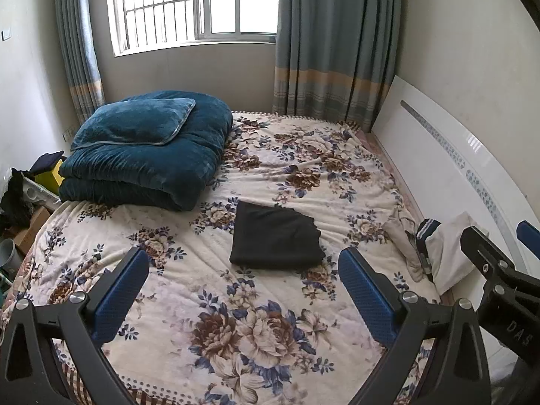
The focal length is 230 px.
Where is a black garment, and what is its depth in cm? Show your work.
Position in the image: (271, 238)
Endpoints: (234, 232), (319, 244)
Apparent size = sqrt((319 - 234)^2 + (244 - 232)^2) = 86 px
Actual size: about 29.7 cm
Depth = focal length * actual size / apparent size = 230 * 29.7 / 86 = 79.4 cm
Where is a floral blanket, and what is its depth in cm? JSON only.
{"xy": [213, 334], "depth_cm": 52.0}
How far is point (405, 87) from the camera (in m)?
1.06
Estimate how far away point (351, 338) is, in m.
0.49
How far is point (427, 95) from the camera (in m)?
0.89
